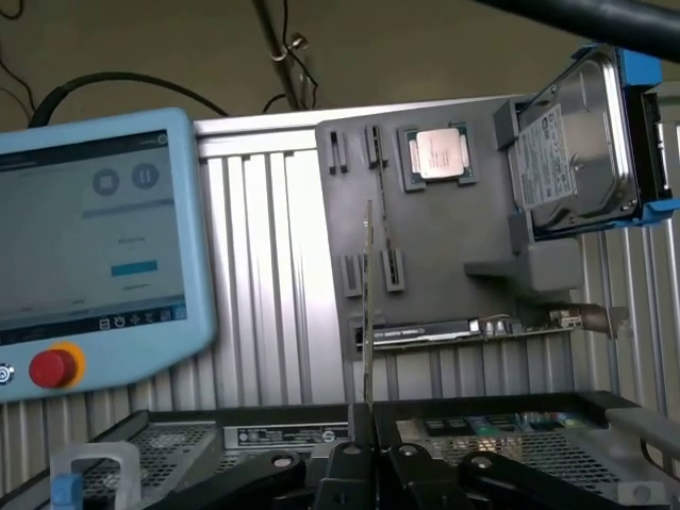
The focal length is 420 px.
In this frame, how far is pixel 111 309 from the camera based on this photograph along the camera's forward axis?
1.138 ft

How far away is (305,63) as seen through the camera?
1.282m

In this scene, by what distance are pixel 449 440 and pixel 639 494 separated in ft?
0.402

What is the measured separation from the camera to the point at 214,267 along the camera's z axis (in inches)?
15.11

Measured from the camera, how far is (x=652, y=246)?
379 millimetres

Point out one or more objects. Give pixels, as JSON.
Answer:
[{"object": "ram", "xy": [368, 310]}]

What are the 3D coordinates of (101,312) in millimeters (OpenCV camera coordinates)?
(-200, 48, 347)

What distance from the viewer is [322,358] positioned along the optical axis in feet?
1.243

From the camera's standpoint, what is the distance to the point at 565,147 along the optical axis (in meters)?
0.280

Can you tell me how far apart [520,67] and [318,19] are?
25.05 inches

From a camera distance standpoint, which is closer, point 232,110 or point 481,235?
point 481,235

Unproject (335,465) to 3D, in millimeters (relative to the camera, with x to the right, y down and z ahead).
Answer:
(-1, 50, 98)

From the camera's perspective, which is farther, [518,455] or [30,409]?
[30,409]

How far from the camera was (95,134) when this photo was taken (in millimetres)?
356

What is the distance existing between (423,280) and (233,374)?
19.1 cm

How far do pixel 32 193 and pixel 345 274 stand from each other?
0.281 metres

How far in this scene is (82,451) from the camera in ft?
0.792

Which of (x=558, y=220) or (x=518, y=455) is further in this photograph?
(x=558, y=220)
